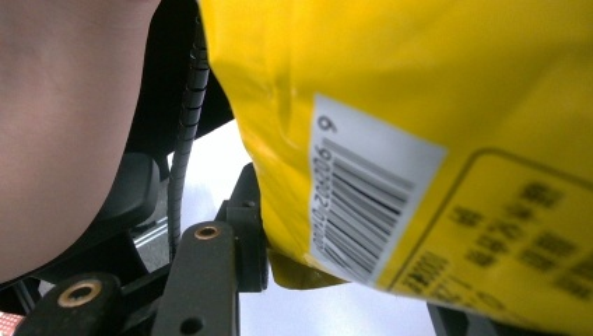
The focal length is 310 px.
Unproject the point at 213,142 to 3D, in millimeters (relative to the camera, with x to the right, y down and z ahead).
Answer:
(-103, -32, 381)

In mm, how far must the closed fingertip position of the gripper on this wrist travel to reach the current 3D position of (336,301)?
133

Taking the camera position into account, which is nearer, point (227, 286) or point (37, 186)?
point (227, 286)

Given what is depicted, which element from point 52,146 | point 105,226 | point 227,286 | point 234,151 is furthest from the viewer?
point 234,151

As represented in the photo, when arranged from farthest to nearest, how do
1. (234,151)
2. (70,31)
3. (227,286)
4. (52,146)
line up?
(234,151)
(52,146)
(70,31)
(227,286)

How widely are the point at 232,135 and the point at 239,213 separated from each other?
30.0 centimetres

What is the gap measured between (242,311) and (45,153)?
164 millimetres

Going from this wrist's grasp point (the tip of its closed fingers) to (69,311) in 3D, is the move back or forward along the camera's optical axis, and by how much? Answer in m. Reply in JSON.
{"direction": "back", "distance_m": 0.054}

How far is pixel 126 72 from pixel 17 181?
7.6cm

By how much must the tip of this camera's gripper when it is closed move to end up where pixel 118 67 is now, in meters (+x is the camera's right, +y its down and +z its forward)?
(-0.099, -0.057, 0.042)

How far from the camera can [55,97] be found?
0.466 feet

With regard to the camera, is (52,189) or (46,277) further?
(46,277)

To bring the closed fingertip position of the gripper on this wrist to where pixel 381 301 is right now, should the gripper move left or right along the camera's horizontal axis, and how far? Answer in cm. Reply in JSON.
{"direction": "right", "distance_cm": 4.8}

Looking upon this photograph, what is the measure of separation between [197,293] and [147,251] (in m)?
1.218

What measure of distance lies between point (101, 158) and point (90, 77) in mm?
52

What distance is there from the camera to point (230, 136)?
37.9 cm

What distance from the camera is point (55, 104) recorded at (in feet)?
0.471

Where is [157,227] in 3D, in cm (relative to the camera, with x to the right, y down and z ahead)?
(-51.4, 22.2, 112.5)

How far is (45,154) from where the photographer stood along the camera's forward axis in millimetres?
152

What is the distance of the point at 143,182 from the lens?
262 millimetres

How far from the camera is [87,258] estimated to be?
266 mm

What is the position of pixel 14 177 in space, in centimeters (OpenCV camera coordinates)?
(-13.7, 0.5, 14.8)

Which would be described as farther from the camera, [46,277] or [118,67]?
[46,277]

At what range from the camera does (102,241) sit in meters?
0.249

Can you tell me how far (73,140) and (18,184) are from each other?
0.032 m

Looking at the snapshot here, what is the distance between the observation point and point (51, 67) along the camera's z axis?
0.135 meters

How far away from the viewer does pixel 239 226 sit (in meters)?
0.089
